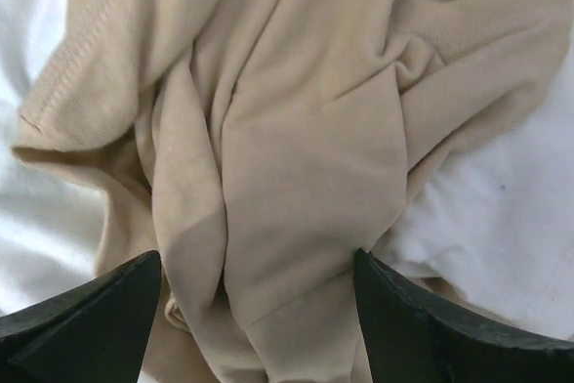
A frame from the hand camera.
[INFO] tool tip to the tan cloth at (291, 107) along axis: 0.043 metres
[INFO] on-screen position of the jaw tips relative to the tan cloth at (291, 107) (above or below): Below
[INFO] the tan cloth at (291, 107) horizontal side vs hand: Right
